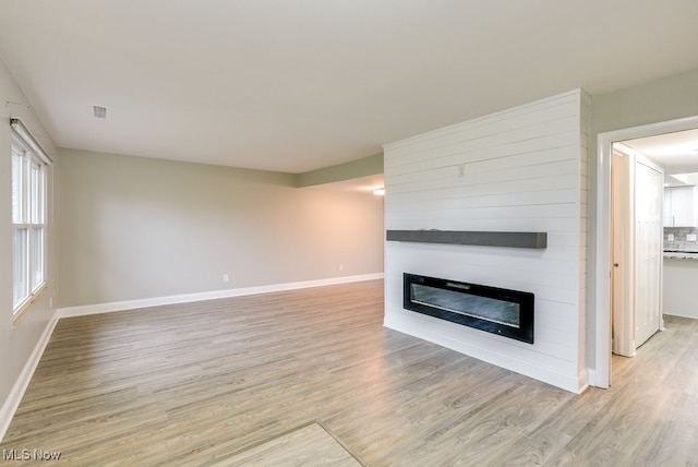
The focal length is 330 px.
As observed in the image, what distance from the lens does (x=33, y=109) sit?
10.6ft

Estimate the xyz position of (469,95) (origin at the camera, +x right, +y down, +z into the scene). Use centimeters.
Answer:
(104, -119, 288)

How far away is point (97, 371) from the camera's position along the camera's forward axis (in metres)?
3.14

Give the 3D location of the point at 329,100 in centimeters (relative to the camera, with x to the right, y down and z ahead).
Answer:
(-17, -120, 301)

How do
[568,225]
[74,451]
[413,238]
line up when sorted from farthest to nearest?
[413,238] → [568,225] → [74,451]

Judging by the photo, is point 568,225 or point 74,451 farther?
point 568,225

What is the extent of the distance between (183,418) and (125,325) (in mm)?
2913

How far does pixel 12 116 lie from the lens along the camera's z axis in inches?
97.1

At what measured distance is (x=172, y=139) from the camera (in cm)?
440

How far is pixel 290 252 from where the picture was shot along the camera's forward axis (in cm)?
725

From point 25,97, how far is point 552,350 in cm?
507

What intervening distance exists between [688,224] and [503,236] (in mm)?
4997

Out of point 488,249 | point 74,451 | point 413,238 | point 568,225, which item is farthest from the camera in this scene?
point 413,238

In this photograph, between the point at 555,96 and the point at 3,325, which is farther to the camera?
the point at 555,96

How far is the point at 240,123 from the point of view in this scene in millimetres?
3709

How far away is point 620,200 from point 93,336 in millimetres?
6364

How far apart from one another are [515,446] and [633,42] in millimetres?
2595

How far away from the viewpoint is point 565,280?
2842 mm

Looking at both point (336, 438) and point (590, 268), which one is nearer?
point (336, 438)

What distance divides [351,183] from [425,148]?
259 cm

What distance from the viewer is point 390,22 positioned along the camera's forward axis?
185cm

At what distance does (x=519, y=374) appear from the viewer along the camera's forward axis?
3.10 meters

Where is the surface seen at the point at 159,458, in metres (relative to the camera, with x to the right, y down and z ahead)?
(-1.11, 1.33, 1.96)
